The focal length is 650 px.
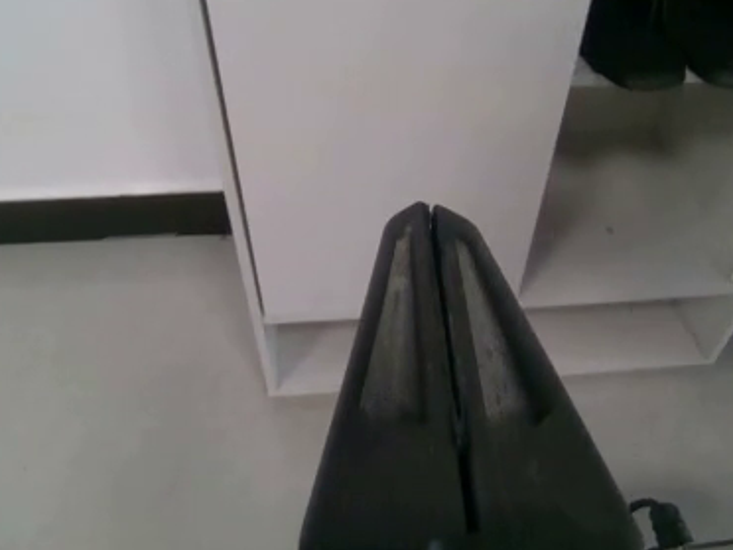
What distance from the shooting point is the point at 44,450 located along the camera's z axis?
487 millimetres

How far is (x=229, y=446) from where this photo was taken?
1.615 ft

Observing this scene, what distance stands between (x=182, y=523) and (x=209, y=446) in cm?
5.7

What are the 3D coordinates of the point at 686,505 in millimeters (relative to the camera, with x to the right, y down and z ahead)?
(234, 168, 469)

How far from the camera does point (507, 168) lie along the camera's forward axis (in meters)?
0.395

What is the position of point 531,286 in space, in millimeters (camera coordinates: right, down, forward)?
(126, 9, 493)

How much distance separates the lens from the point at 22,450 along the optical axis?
48.7cm

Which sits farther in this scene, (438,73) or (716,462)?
(716,462)

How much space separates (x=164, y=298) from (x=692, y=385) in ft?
1.508

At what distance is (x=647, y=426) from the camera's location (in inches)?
20.07

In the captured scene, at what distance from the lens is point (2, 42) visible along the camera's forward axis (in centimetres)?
51.2

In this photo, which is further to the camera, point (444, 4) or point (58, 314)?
point (58, 314)

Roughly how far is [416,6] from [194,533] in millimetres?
371

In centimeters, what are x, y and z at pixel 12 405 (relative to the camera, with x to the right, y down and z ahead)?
(-27.7, 10.2, 51.1)

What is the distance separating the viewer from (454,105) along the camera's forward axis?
360mm

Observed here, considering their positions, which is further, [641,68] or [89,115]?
[89,115]

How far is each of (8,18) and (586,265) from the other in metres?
0.490

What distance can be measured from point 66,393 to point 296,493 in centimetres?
20.4

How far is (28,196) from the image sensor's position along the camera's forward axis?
62.0 centimetres

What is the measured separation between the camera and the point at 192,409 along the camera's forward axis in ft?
1.676

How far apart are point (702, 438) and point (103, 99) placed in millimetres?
569
